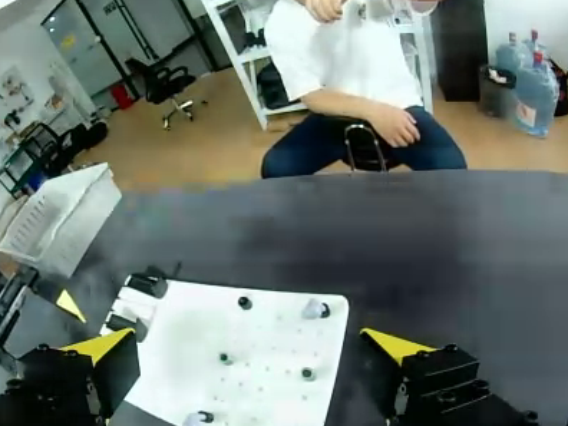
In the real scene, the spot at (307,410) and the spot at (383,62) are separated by 87.0cm, point to point.
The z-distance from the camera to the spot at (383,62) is 77.6cm.
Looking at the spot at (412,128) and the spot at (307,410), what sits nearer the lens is the spot at (307,410).
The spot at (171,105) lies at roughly 335.3cm from the camera.
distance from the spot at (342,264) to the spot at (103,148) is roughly 384.5cm
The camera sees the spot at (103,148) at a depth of 326.6cm.
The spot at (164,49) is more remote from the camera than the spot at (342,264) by 327.2cm.
